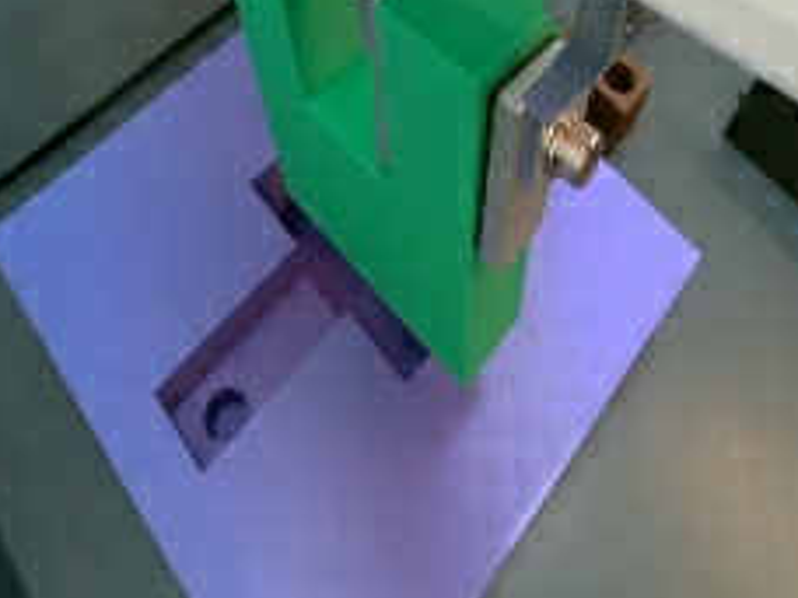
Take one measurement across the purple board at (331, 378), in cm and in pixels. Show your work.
Actual size ≈ 23.9 cm
Edge pixels: (45, 191), (534, 512)
Apparent size = √((534 − 45)² + (512 − 191)²) = 585 px
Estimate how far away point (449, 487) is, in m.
0.211
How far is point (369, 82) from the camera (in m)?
0.176
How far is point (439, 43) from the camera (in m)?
0.113
